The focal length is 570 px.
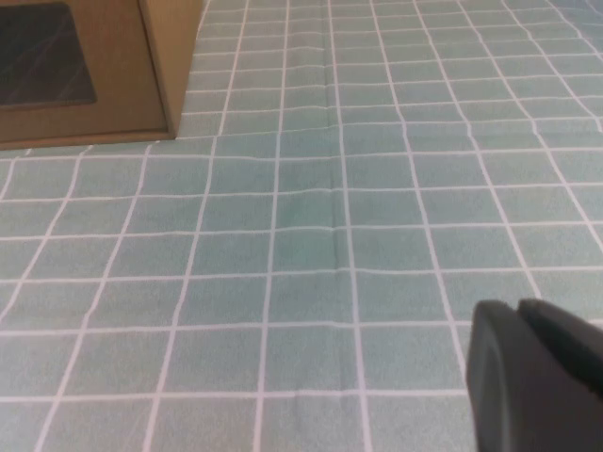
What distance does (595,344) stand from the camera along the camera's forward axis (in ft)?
0.30

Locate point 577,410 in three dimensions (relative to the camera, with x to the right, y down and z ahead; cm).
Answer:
(3.3, 2.1, 6.8)

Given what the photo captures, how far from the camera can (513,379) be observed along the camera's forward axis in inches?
3.06

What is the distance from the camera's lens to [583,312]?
9.71 inches

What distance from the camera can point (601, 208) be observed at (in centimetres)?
29.8

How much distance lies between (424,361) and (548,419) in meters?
0.17

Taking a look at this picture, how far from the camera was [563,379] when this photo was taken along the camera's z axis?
80 millimetres

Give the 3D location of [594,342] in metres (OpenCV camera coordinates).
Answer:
(0.048, 0.018, 0.091)

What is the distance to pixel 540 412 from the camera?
0.07 m

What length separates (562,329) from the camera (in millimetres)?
98

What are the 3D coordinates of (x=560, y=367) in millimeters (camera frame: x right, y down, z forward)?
(39, 20, 85)

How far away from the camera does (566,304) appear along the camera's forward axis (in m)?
0.25

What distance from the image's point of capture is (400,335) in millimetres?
242
